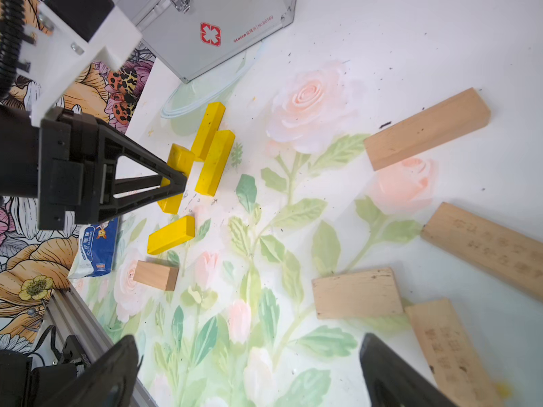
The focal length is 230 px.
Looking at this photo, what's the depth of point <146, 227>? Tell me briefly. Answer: Approximately 378 mm.
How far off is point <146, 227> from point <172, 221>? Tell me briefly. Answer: roughly 71 mm
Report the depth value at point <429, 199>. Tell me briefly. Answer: Looks like 186 mm.
